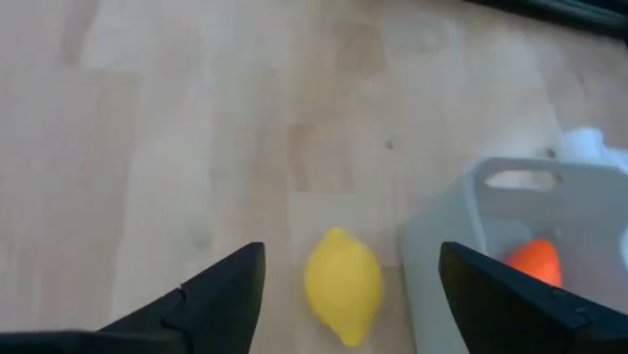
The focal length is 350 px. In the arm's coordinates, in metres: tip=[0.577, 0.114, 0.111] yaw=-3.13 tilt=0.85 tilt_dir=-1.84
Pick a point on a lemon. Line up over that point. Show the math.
Lemon: pixel (343, 285)
Spot straight below the gripper: (285, 312)
Offset right in the image ≈ 0.021 m
Offset up in the image ≈ 0.009 m
Image right, in the arm's axes = (cos(yaw), sin(yaw)) = (cos(-3.13), sin(-3.13)) = (-1.000, -0.012)
Image up, in the arm's axes = (-sin(yaw), cos(yaw)) = (0.012, -1.000)
Move = offset right × image right + offset up × image up = 0.021 × (-1.000, -0.012) + 0.009 × (0.012, -1.000) = (-0.021, -0.009) m
Goal = tip + move = (0.577, 0.114) + (-0.021, -0.009) = (0.556, 0.105) m
Length of the move = √((-0.021)² + (-0.009)²) = 0.023 m
Lined up to begin with (within 0.02 m)? 0.023 ≥ 0.02, so no
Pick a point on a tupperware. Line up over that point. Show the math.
Tupperware: pixel (582, 207)
Spot straight below the gripper: (285, 312)
Offset right in the image ≈ 0.192 m
Offset up in the image ≈ 0.071 m
Image right, in the arm's axes = (cos(yaw), sin(yaw)) = (cos(-3.13), sin(-3.13)) = (-1.000, -0.012)
Image up, in the arm's axes = (-sin(yaw), cos(yaw)) = (0.012, -1.000)
Move = offset right × image right + offset up × image up = 0.192 × (-1.000, -0.012) + 0.071 × (0.012, -1.000) = (-0.191, -0.073) m
Goal = tip + move = (0.577, 0.114) + (-0.191, -0.073) = (0.386, 0.041) m
Length of the move = √((-0.191)² + (-0.073)²) = 0.204 m
Lined up to begin with (within 0.02 m)? 0.204 ≥ 0.02, so no
